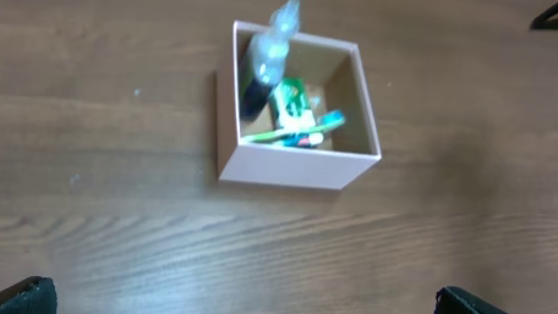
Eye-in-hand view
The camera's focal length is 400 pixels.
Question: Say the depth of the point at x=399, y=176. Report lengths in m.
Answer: 0.645 m

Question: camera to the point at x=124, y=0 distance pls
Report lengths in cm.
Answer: 60.4 cm

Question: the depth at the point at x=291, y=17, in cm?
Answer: 46.7 cm

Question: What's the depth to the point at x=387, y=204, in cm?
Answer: 61.1 cm

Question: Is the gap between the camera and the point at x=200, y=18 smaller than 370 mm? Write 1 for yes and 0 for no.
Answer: 0

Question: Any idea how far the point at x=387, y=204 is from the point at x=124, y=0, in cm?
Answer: 51.4 cm

